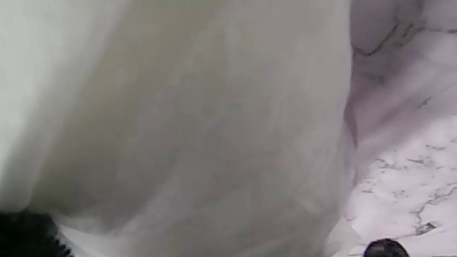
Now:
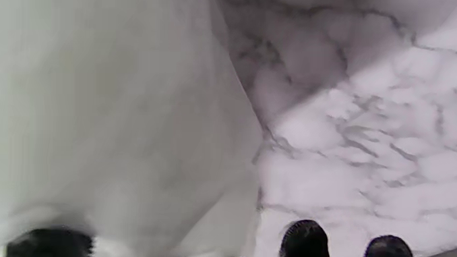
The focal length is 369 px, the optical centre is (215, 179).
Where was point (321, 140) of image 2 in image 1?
out of view
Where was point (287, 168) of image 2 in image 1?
out of view
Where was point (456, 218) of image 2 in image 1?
out of view
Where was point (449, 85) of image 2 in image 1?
out of view
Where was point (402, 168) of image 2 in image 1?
out of view
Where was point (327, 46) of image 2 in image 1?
out of view
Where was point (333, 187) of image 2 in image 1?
out of view
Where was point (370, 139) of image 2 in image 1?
out of view
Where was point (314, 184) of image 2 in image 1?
out of view
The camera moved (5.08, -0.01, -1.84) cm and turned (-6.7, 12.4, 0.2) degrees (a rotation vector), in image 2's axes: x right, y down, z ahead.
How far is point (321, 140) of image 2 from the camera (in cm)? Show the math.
Same point in image 1: out of view, so can't triangulate
Estimated depth ≈ 22.3 cm
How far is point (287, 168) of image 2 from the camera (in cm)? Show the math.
Same point in image 1: out of view, so can't triangulate
Estimated depth ≈ 24.6 cm
